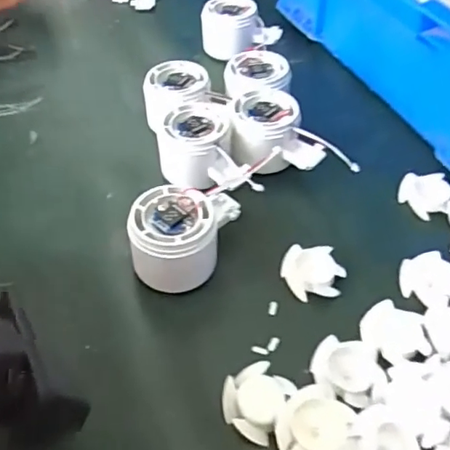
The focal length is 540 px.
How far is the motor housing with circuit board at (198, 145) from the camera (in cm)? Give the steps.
Edges: (197, 101), (197, 190)
Physical span ≈ 7.2 cm
Span in pixels = 190 - 101 = 89 px
Distance from the camera = focal length · physical span / span in pixels = 540 · 7.2 / 89 = 43.7 cm
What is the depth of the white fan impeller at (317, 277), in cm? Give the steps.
Edges: (279, 273), (346, 273)
Physical span ≈ 4.6 cm
Span in pixels = 346 - 279 = 67 px
Distance from the camera = focal length · physical span / span in pixels = 540 · 4.6 / 67 = 37.1 cm
